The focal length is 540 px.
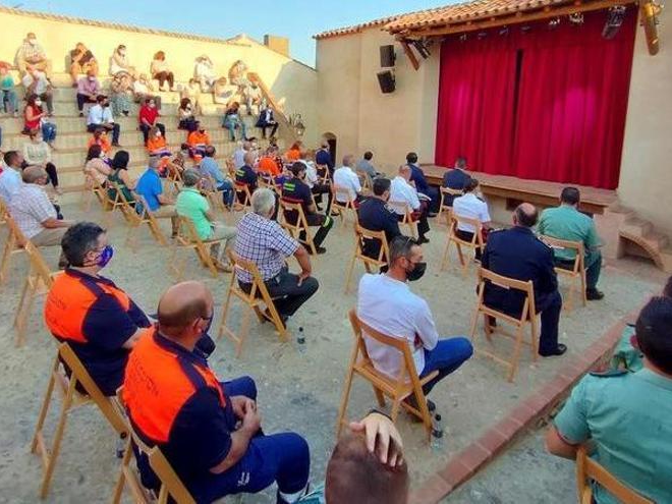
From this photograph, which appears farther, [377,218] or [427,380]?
[377,218]

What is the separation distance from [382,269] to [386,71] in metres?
7.16

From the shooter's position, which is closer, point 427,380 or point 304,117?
point 427,380

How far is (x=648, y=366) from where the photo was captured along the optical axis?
1.83 meters

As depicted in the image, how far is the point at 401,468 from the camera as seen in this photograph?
1.22 meters

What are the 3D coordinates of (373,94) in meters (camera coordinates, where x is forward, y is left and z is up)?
(12.39, -0.84, 3.59)

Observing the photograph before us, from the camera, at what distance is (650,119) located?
291 inches

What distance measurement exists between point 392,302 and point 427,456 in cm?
86

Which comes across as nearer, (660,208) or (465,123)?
(660,208)

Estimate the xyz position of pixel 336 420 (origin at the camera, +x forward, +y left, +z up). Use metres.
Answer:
(3.32, 0.00, -1.03)

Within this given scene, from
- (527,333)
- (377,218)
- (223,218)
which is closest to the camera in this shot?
(527,333)

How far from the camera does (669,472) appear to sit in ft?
5.64

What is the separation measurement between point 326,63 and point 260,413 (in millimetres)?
12451

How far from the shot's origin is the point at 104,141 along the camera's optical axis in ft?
32.8

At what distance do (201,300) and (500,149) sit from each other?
939cm

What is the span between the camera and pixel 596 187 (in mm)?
8891

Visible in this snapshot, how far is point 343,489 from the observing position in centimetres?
118

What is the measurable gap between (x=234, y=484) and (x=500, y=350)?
2.88 m

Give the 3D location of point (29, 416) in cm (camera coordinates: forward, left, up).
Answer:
(316, 182, -98)

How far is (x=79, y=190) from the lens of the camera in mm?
9674

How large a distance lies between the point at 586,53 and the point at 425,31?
294 centimetres

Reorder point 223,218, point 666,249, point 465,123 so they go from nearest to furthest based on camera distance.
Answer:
point 666,249 → point 223,218 → point 465,123

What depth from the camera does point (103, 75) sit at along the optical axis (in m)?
12.3
